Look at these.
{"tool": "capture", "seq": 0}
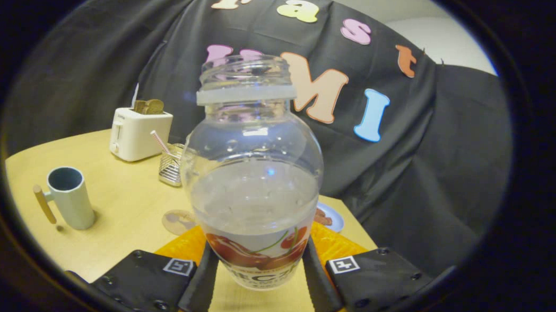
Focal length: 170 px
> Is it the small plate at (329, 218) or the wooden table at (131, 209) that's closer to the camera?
wooden table
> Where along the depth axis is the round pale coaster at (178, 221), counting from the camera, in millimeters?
287
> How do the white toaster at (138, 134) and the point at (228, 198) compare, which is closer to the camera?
point at (228, 198)
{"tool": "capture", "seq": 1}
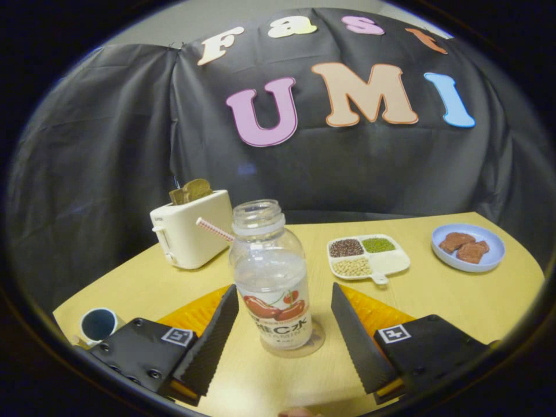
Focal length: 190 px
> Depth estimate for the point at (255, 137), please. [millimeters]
716
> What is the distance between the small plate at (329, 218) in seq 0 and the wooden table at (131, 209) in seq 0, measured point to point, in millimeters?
541
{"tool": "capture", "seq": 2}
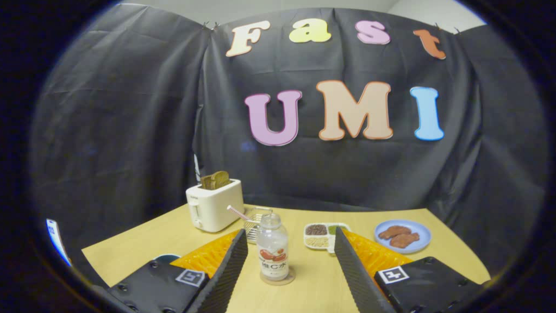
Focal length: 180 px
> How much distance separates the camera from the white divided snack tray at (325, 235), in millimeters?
470
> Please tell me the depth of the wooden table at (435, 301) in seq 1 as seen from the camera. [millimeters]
164
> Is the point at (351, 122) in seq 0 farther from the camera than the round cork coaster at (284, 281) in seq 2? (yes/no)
yes
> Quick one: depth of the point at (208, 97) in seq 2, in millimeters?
1069
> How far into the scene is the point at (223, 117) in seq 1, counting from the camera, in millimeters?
754
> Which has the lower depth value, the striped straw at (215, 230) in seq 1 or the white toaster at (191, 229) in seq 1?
striped straw
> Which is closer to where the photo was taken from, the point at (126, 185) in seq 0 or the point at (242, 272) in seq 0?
point at (242, 272) in seq 0
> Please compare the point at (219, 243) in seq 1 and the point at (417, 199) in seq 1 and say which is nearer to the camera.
point at (219, 243) in seq 1
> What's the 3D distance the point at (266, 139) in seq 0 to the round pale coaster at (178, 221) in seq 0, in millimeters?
334
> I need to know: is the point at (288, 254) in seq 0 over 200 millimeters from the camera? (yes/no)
no
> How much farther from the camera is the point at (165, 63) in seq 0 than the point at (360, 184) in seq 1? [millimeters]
124
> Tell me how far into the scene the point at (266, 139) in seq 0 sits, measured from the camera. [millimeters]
68
